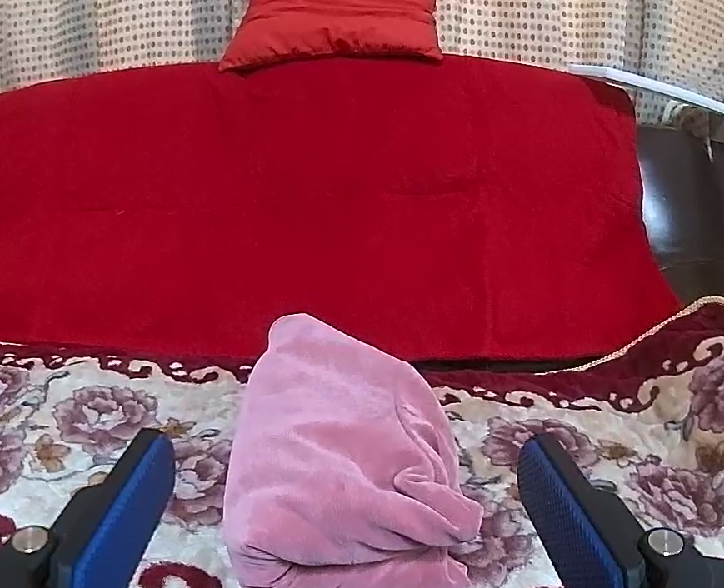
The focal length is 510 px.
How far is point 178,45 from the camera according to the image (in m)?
0.995

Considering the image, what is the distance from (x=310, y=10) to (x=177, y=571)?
3.011 ft

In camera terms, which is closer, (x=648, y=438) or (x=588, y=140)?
(x=648, y=438)

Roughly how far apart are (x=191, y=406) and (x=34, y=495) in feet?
0.735

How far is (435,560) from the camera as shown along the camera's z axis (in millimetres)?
353

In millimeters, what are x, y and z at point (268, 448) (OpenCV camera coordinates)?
(-70, 118, 372)

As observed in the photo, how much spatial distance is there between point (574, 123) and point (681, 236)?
297 millimetres

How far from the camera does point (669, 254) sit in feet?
2.671

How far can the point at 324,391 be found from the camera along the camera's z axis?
1.523 feet

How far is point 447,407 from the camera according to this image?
1.987 feet

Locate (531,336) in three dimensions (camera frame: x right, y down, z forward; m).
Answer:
(0.251, 0.062, 0.724)

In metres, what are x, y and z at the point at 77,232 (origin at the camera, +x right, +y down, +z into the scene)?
(-0.495, -0.107, 0.790)

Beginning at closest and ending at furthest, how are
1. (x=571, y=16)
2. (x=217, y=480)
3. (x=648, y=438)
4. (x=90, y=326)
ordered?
(x=217, y=480) < (x=648, y=438) < (x=90, y=326) < (x=571, y=16)

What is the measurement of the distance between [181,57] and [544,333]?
3.072 ft

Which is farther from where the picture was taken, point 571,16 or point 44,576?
point 571,16

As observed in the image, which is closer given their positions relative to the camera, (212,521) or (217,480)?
(212,521)

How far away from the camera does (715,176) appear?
2.849ft

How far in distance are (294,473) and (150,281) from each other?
53.3cm

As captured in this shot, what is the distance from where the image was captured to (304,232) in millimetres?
782

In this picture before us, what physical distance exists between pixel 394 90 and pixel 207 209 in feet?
1.211

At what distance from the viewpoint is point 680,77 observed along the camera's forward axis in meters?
1.013

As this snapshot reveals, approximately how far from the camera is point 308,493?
0.324 metres

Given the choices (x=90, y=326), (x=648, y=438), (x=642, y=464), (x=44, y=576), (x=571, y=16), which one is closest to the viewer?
(x=44, y=576)
